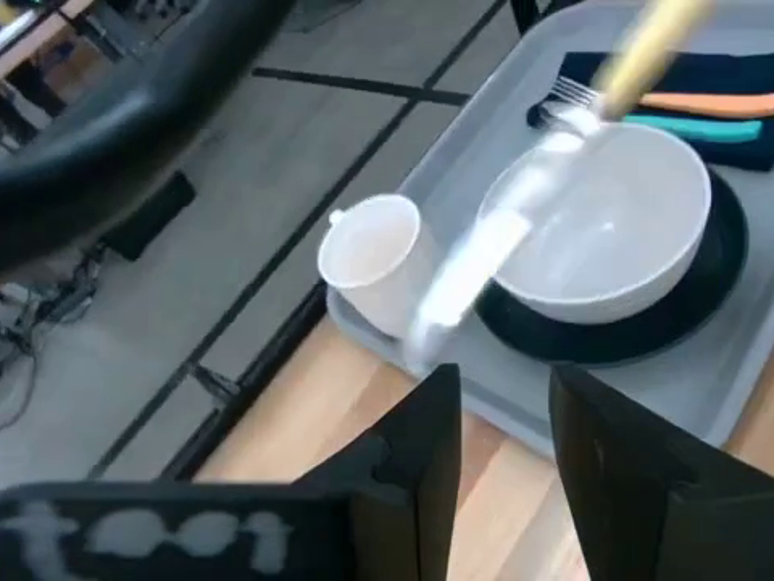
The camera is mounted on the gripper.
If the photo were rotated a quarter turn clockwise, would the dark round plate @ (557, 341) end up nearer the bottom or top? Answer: Bottom.
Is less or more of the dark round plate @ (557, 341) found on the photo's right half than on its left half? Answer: More.
